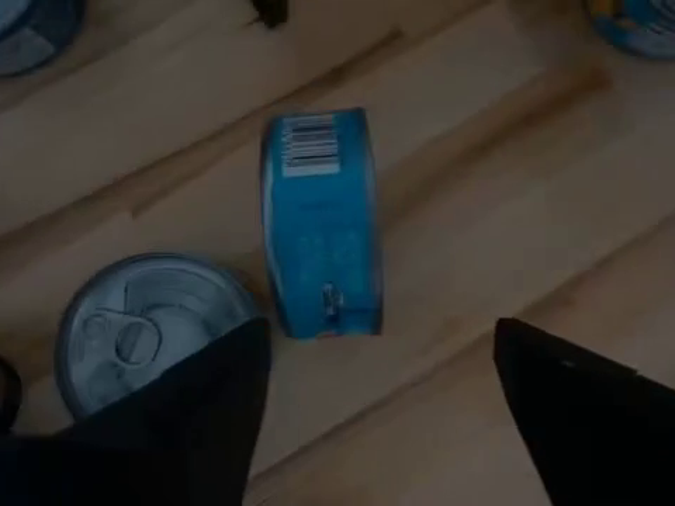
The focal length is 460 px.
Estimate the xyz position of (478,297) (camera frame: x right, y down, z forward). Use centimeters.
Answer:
(6.8, 2.1, 21.5)

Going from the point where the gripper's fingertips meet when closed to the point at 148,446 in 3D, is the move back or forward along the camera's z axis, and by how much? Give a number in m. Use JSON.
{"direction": "back", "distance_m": 0.057}

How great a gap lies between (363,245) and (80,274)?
5.97 inches

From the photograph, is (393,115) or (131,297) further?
(393,115)

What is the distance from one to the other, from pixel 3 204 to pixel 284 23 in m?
0.153

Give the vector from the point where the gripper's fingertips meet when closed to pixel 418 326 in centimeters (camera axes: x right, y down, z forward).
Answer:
(2.6, 1.5, 10.6)

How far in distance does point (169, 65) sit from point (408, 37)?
0.111m

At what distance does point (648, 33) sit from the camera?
0.196 metres

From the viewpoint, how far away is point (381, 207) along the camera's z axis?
213mm

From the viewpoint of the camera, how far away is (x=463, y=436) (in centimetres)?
21.6

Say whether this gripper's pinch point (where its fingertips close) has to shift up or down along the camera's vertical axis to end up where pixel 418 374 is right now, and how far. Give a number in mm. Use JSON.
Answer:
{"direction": "down", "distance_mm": 38}

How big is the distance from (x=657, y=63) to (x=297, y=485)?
0.876ft

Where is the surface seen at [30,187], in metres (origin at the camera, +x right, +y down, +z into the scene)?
(-0.140, -0.030, 0.209)

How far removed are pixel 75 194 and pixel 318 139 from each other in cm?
14.2

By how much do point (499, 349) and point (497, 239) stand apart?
0.124 m

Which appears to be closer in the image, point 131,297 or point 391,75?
point 131,297

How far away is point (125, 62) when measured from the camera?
0.686 ft

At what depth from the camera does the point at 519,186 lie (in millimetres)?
215

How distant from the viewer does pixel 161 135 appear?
210 mm

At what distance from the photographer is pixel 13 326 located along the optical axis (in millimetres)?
210

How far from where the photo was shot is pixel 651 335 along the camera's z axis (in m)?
0.218

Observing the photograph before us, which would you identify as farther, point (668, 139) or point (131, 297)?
point (668, 139)

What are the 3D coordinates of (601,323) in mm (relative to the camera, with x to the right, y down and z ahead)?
(129, 35, 217)

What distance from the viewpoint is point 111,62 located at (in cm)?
20.9

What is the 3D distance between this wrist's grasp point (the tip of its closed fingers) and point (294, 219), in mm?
39
